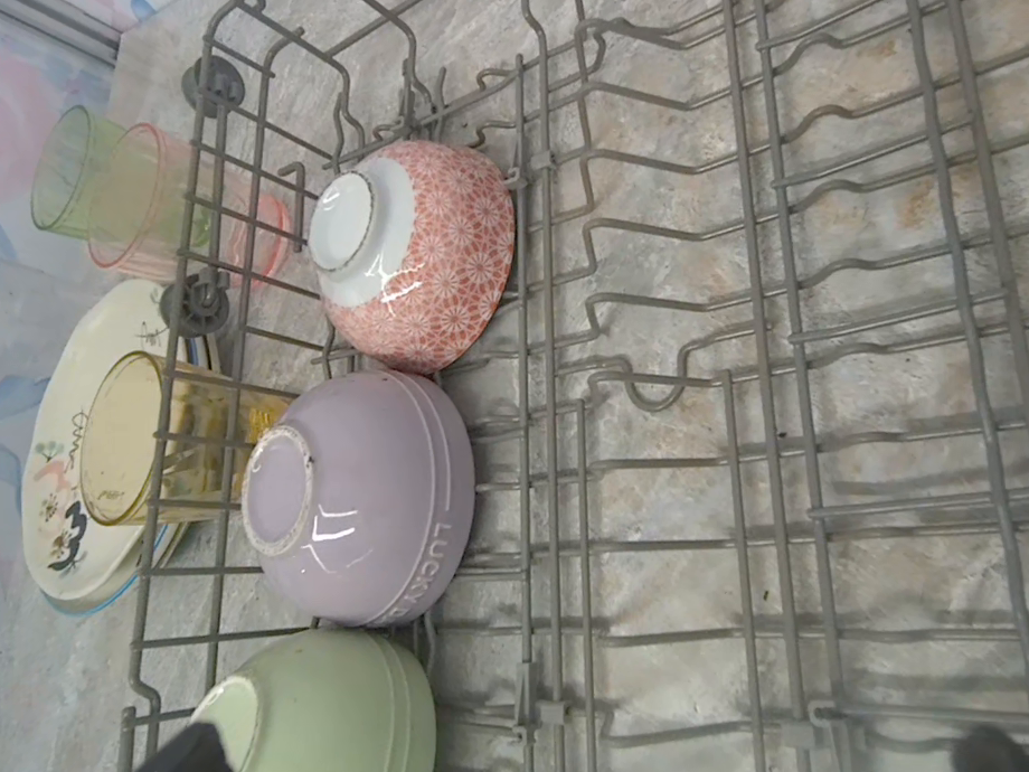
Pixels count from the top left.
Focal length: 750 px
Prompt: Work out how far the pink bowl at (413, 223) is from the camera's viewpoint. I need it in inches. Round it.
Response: 13 inches

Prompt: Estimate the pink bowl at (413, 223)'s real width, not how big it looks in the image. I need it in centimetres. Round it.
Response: 10 centimetres

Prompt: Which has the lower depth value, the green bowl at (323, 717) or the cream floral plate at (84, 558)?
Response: the green bowl

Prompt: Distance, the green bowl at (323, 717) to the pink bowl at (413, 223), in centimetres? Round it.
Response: 19 centimetres

